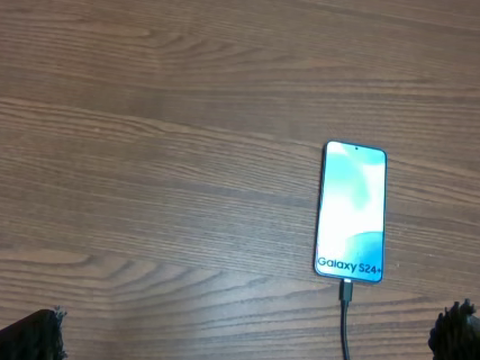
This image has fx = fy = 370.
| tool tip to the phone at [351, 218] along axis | 28.8 cm |
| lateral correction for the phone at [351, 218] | Right |
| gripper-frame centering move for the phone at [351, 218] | Right: 12.7 cm, down: 12.4 cm |
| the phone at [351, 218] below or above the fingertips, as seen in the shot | Above |
